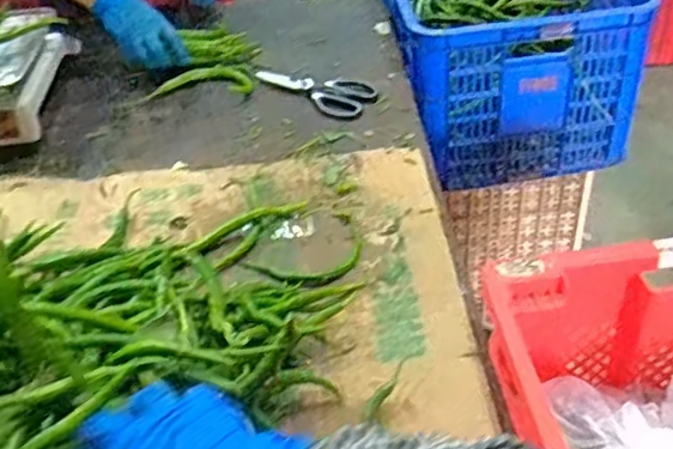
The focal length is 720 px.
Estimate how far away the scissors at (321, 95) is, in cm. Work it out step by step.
Edge pixels: (256, 79), (378, 94)
Actual span across the line of sight ≈ 19.1 cm
Apparent span = sqrt((378 - 256)^2 + (94 - 79)^2) = 123 px
Distance from the camera = focal length * actual span / apparent span = 720 * 19.1 / 123 = 111.8 cm
